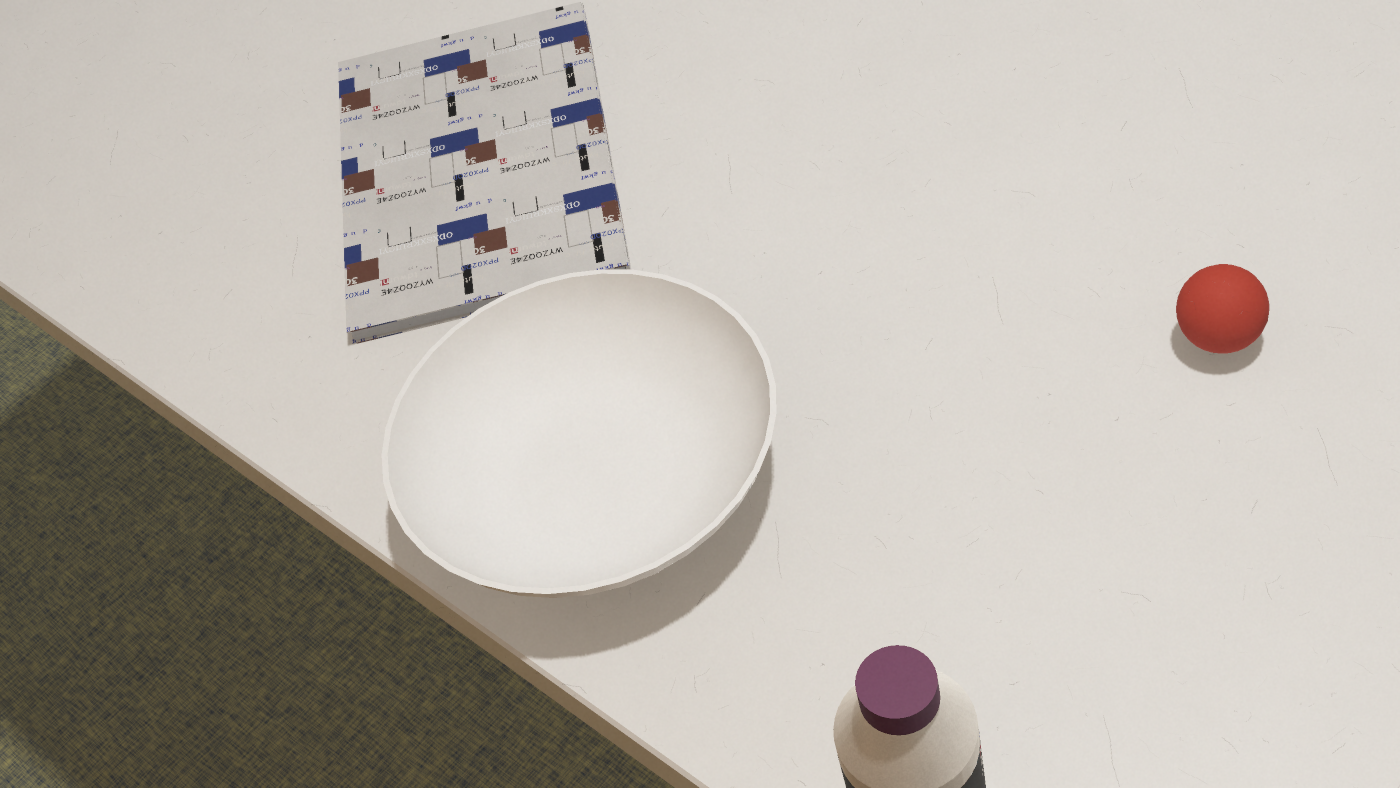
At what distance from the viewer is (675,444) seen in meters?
0.867

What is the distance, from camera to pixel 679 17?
3.533 ft

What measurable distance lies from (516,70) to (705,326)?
26.9cm

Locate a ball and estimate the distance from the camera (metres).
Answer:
(1222, 308), 0.815 metres

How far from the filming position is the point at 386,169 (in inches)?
40.27

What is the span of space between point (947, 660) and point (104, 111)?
67.5 centimetres

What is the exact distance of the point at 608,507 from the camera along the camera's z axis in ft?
2.792

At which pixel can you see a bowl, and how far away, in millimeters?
(579,433), 883 millimeters

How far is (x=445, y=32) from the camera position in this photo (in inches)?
43.70

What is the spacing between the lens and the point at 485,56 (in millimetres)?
1071

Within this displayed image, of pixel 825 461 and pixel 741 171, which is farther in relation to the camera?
pixel 741 171

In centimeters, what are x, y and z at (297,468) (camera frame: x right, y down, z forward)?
(-20.9, 3.9, 90.8)

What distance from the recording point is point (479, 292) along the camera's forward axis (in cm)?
94.7

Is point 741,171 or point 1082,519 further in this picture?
point 741,171

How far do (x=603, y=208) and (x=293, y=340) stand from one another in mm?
186

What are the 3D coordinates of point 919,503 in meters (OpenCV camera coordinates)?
(0.103, 0.052, 0.824)

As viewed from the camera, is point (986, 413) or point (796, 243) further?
point (796, 243)

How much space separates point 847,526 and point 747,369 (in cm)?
9.2

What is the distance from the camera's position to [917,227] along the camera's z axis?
3.062 ft
